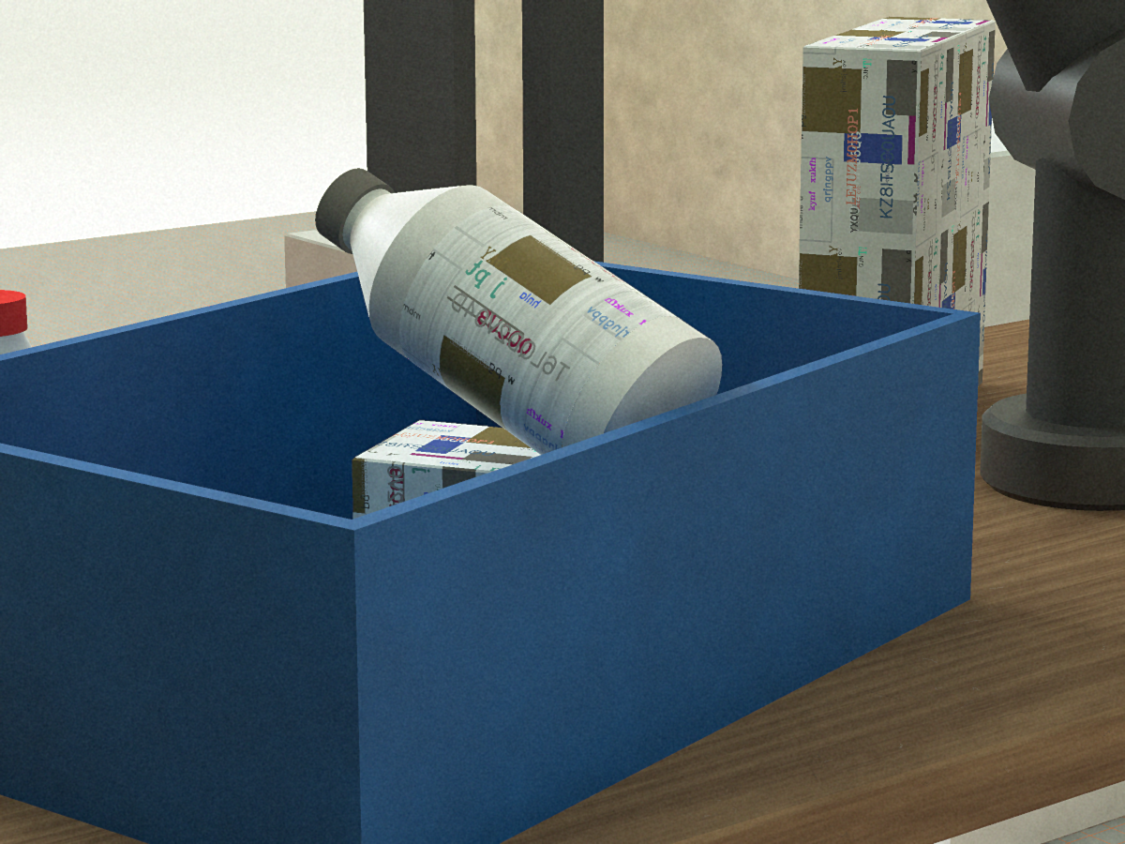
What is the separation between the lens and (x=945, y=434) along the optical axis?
3.469ft

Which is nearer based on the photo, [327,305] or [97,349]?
[97,349]

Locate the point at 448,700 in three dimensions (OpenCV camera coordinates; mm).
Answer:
(-35, 85, 819)

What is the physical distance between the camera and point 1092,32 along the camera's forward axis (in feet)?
3.88

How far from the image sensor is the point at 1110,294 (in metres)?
1.22

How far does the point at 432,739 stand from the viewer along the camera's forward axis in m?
0.82

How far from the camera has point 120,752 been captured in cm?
85.2

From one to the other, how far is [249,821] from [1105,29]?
576mm

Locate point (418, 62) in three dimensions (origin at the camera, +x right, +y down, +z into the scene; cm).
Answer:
(-19.8, -49.5, 367.9)

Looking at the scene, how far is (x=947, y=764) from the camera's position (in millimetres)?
921

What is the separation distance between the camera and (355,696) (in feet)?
2.57

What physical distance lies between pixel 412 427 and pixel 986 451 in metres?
0.33

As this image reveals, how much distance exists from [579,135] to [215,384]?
1.97m

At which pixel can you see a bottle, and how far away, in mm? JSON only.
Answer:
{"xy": [513, 312], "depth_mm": 936}

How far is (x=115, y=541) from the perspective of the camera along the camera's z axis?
0.83 meters

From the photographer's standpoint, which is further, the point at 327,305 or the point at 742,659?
the point at 327,305

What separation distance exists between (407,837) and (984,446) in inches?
20.48

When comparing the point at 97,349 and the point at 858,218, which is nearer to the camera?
the point at 97,349
